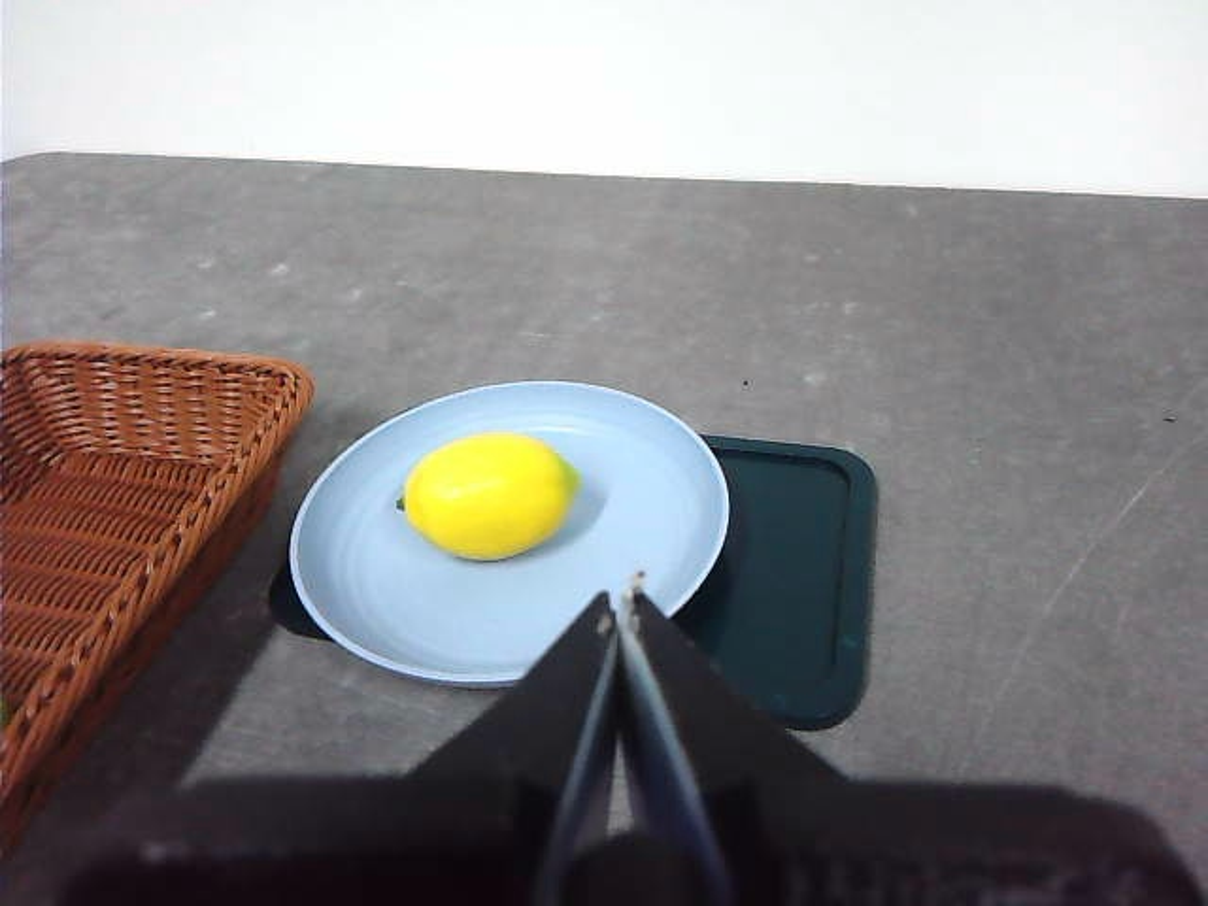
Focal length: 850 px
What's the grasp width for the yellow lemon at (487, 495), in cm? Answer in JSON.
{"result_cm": 6.5}
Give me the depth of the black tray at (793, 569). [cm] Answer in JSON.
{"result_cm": 38.9}
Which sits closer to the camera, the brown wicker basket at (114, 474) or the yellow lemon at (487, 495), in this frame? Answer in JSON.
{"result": "yellow lemon"}
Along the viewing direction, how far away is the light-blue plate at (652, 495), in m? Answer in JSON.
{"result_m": 0.419}
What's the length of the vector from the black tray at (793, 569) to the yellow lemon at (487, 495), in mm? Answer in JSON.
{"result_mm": 143}
